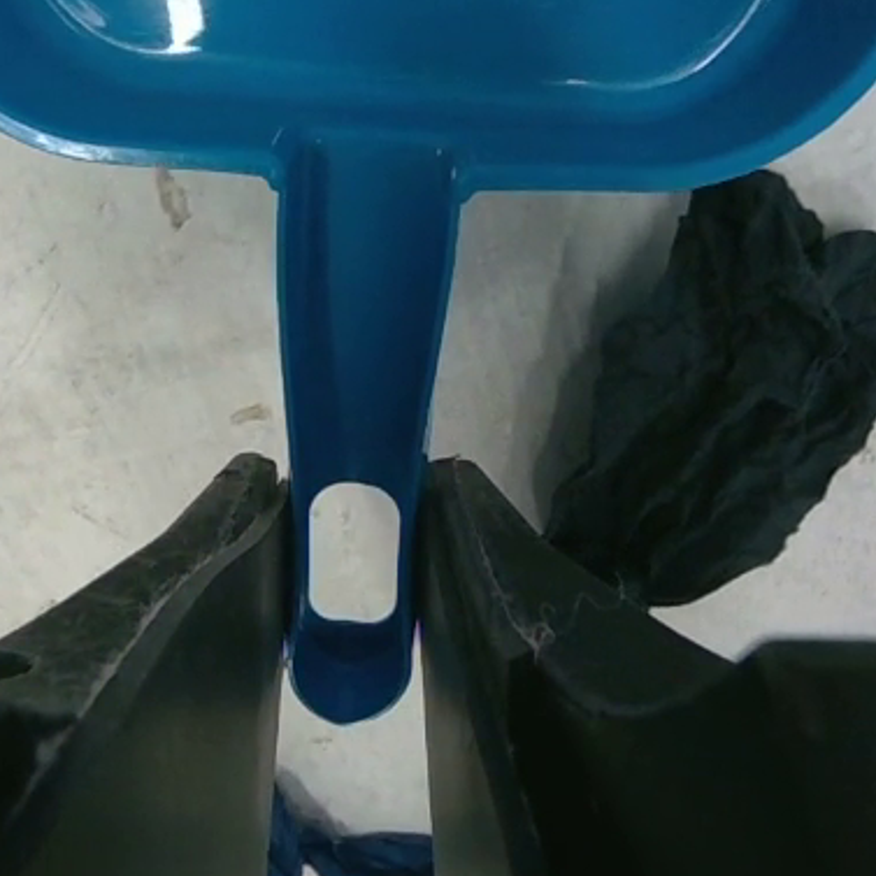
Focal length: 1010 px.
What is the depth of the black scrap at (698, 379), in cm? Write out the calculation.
Physical size: about 4.3 cm
Edge pixels: (613, 324), (837, 469)
Size in the image = sqrt((837 - 613)^2 + (469 - 324)^2) = 267 px
Distance from the camera = focal length * physical size / size in the image = 1010 * 4.3 / 267 = 16.3 cm
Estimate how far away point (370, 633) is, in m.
0.130
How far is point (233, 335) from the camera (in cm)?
17.4
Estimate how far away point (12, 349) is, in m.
0.177
